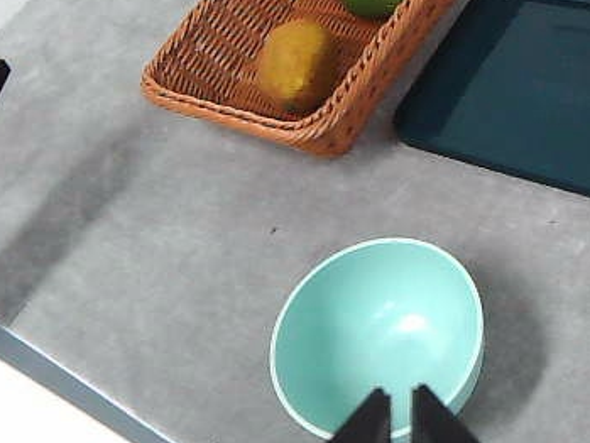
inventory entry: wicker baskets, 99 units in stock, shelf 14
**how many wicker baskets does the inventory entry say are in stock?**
the entry says there are 99 units in stock.

**At what distance from the camera does the yellow-brown fruit seen at (x=296, y=65) appear? Roughly is fine.**
About 553 mm.

**What depth does the camera see the basket seen at (x=234, y=12) at? Roughly is fine.**
It's roughly 644 mm from the lens.

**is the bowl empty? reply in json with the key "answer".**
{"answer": "yes"}

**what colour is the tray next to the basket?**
dark blue-green

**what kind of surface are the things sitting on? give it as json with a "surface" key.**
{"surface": "grey tabletop"}

